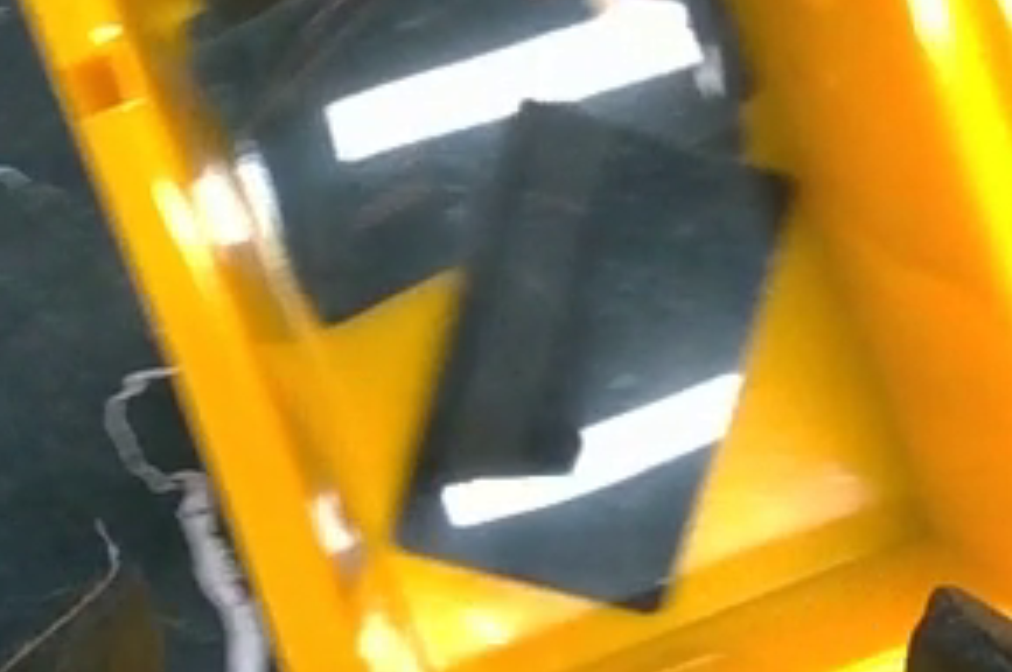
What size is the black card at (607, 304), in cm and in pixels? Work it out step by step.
True size ≈ 8.4 cm
Edges: (532, 581), (654, 135)
Size in pixels = √((654 - 532)² + (581 - 135)²) = 462 px
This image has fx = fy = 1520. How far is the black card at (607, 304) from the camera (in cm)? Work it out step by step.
Depth = focal length × true size / size in pixels = 1520 × 8.4 / 462 = 27.6 cm
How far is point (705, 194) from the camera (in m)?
0.27
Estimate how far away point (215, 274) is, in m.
0.20
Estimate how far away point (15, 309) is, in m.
0.27
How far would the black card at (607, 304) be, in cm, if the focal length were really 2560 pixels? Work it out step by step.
Depth = focal length × true size / size in pixels = 2560 × 8.4 / 462 = 46.5 cm
